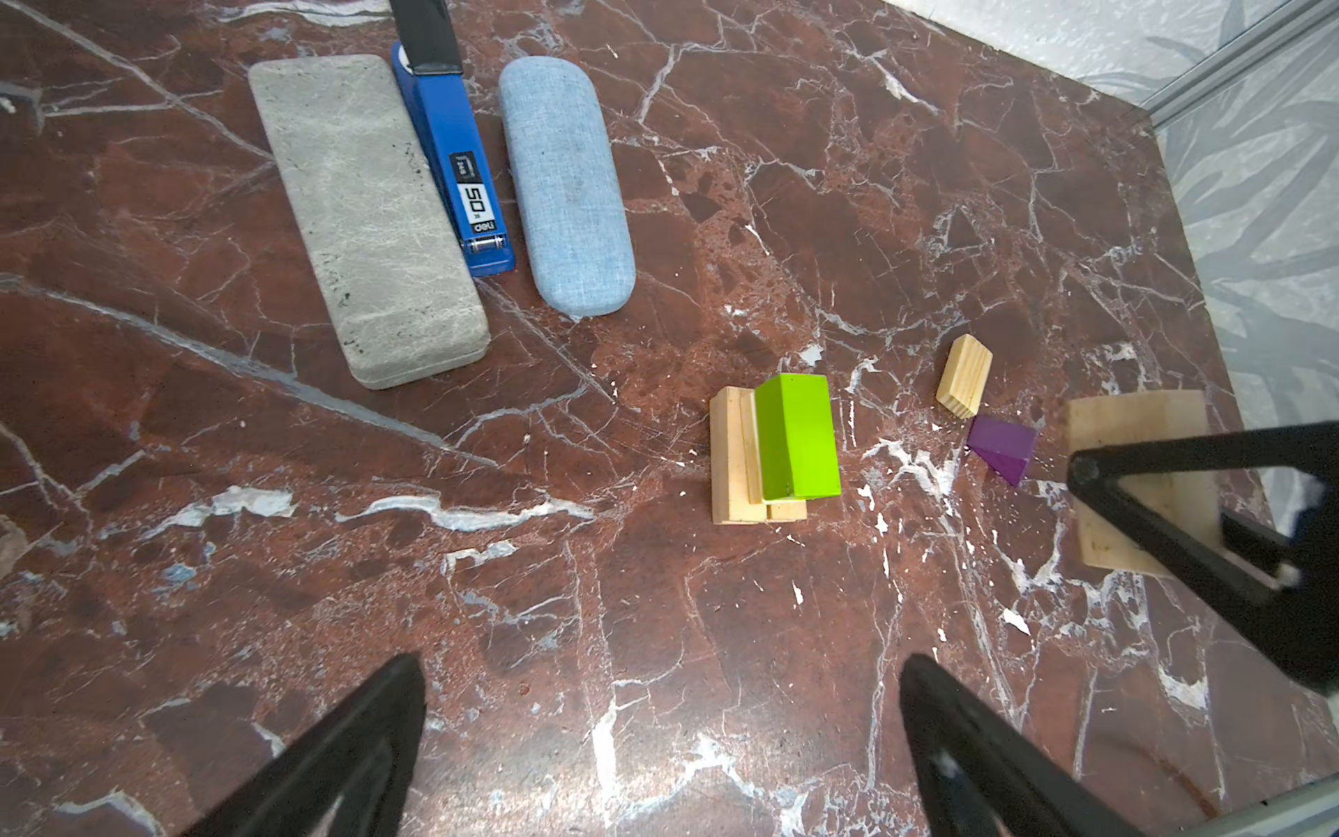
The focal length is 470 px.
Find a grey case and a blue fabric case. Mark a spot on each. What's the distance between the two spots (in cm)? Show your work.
Grey case: at (379, 234), depth ≈ 23.4 cm
Blue fabric case: at (579, 245), depth ≈ 26.7 cm
Difference across the image ≈ 9.4 cm
Depth difference = 26.7 - 23.4 = 3.3 cm
Total distance = √(difference across the image² + depth difference²) = √(9.4² + 3.3²) = 10.0 cm
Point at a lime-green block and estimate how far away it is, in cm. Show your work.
Pixel: (797, 440)
Edges: (790, 374), (802, 498)
Size in pixels = √((802 - 790)² + (498 - 374)²) = 125 px
Physical size ≈ 6.1 cm
Distance = focal length × physical size / size in pixels = 470 × 6.1 / 125 = 22.9 cm
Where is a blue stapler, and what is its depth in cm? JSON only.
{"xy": [425, 56], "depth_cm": 24.5}
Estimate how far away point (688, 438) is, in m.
0.302
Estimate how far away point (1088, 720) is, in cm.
35.6
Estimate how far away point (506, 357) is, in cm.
27.6
